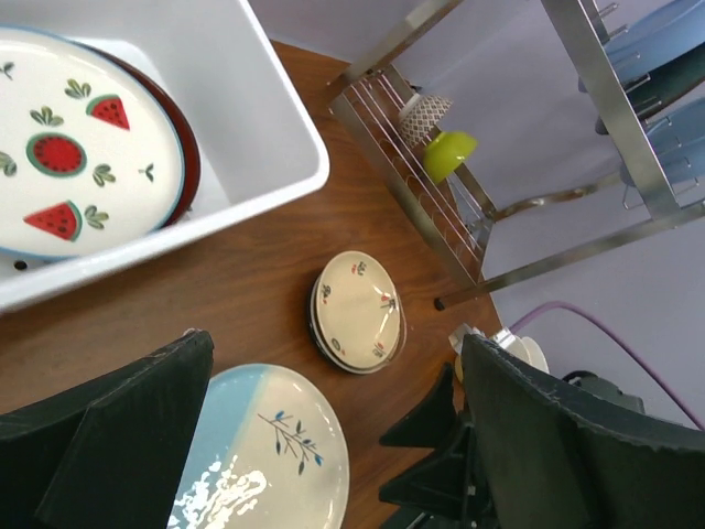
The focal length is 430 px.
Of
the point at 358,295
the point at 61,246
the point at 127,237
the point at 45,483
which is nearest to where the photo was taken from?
the point at 45,483

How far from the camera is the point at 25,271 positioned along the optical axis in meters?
0.337

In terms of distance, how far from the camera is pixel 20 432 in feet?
0.216

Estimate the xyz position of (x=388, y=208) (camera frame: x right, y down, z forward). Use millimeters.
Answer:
(49, -102, 739)

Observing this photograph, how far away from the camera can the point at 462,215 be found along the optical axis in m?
0.899

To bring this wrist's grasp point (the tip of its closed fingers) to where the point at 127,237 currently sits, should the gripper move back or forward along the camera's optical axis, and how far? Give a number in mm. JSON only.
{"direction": "forward", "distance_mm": 223}

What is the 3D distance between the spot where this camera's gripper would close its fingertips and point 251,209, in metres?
0.205

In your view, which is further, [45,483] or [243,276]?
[243,276]

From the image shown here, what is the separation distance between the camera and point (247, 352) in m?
0.474

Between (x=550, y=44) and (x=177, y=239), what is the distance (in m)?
0.819

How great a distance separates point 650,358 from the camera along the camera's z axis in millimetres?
761

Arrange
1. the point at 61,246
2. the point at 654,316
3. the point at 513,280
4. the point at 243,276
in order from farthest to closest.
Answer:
the point at 654,316 → the point at 513,280 → the point at 243,276 → the point at 61,246

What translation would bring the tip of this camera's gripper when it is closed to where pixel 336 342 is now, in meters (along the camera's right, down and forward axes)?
(-0.021, 0.068, 0.386)

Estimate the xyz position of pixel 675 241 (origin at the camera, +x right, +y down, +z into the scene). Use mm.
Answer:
(531, -44, 713)

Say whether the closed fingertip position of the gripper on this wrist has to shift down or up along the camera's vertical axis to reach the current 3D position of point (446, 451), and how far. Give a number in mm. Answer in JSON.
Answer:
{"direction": "down", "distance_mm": 139}

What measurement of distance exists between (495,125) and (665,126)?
42.6cm

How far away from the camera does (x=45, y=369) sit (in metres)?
0.346

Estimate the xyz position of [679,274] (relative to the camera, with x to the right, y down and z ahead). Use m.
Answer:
(0.539, 0.012, 0.716)

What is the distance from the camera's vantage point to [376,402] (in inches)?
22.80

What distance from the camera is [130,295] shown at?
409 mm

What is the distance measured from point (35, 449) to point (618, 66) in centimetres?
60.3

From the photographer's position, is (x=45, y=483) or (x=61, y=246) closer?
(x=45, y=483)

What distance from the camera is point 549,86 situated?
2.676ft

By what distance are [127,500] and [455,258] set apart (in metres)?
0.622

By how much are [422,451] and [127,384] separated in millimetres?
585

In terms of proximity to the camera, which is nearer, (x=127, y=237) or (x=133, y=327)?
(x=127, y=237)

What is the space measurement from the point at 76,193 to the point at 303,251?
0.276m
